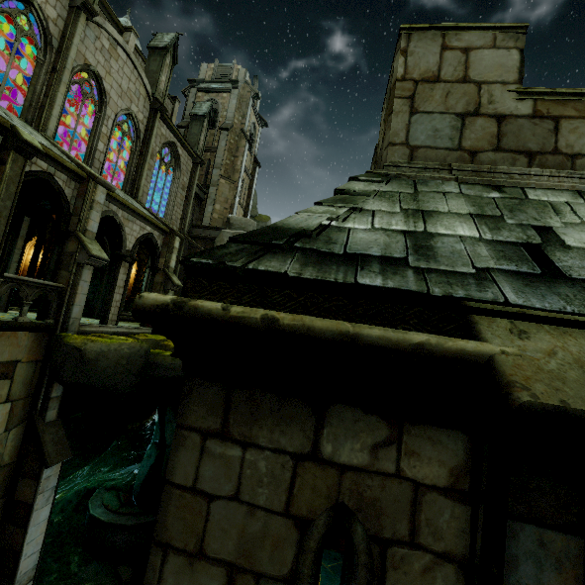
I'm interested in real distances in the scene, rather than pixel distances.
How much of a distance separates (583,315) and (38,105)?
17.2m

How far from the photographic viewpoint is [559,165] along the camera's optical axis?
10.6 feet

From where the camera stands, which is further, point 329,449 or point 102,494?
point 102,494

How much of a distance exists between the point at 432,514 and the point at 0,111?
45.2 ft

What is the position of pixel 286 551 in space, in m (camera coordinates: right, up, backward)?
(-0.04, -1.38, -1.73)

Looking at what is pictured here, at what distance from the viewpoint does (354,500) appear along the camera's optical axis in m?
1.73

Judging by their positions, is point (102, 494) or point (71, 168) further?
point (102, 494)

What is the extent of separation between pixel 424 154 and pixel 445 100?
69 centimetres

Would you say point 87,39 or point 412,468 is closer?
point 412,468

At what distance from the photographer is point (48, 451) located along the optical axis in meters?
9.98

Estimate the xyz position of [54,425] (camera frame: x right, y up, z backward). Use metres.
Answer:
(-8.07, -4.47, -10.60)

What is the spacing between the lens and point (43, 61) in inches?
472

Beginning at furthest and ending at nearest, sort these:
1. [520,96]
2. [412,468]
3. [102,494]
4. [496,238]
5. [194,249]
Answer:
[194,249]
[102,494]
[520,96]
[496,238]
[412,468]

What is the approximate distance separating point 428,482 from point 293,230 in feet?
5.64

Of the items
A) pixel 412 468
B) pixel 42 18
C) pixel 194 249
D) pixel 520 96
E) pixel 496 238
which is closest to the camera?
pixel 412 468

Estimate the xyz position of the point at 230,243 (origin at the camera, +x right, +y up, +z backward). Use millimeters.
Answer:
(-433, 338, -2155)

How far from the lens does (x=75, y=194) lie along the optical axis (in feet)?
36.6

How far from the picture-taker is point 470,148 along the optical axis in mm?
3355

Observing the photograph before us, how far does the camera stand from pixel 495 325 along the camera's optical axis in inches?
67.9

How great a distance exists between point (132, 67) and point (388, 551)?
22232 millimetres

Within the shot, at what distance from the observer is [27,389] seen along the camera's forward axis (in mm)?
10049

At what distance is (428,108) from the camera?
11.4 feet

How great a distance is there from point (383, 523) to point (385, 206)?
7.20ft
